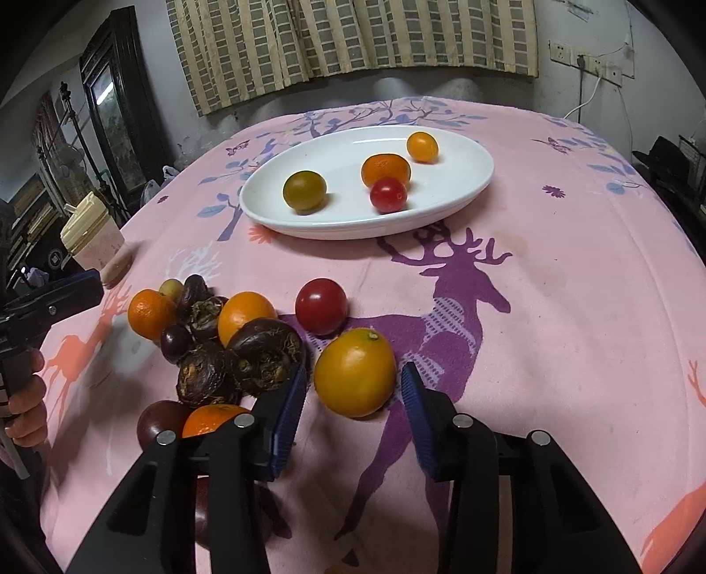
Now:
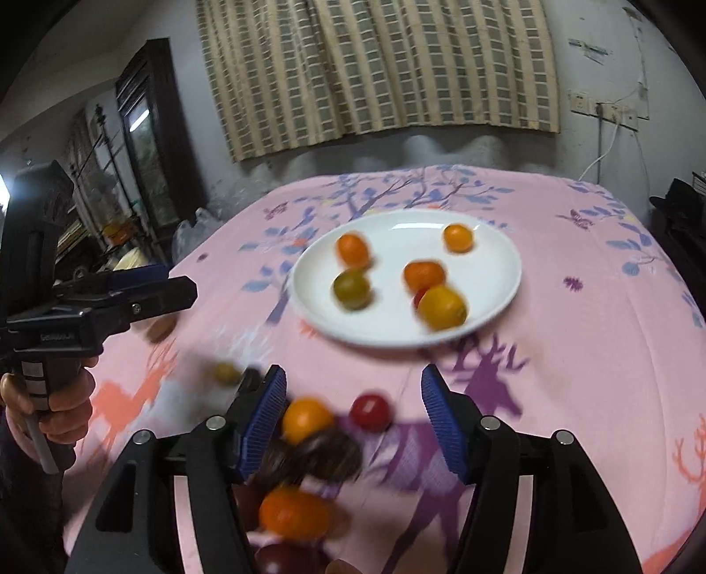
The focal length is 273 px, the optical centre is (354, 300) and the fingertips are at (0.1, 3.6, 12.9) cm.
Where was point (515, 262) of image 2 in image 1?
[486, 160]
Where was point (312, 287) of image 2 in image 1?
[264, 196]
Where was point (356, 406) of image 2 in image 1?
[303, 294]
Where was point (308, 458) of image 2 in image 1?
[239, 362]
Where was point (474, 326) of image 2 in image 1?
[442, 213]
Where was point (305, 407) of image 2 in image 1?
[240, 301]
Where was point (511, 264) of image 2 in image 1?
[481, 162]
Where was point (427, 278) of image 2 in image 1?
[387, 169]
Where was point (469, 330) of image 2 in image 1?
[436, 217]
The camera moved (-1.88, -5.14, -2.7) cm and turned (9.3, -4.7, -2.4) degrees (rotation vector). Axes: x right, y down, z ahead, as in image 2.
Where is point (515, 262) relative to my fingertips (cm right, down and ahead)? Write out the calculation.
Same point in image 1: (486, 160)
Lens distortion: too large to triangulate
Depth ~ 24.1 cm
Right of the camera ~ 16.4 cm
Down from the camera ~ -3.9 cm
Offset = (right, down, depth) - fingertips = (16.4, -3.9, 24.1) - (0.1, 3.6, 12.9) = (16.3, -7.5, 11.2) cm
Between the fingers? no
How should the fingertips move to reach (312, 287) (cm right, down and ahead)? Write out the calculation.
Same point in image 1: (264, 196)
Lens distortion: too large to triangulate
Depth ~ 30.9 cm
Right of the camera = (x - centre x) * depth / focal length = (312 - 354) * 30.9 / 273 = -4.8 cm
Down from the camera = (y - centre y) * depth / focal length = (287 - 300) * 30.9 / 273 = -1.5 cm
Offset = (right, down, depth) - fingertips = (-4.8, -1.5, 30.9) - (0.1, 3.6, 12.9) = (-4.9, -5.1, 18.0) cm
Between the fingers? no
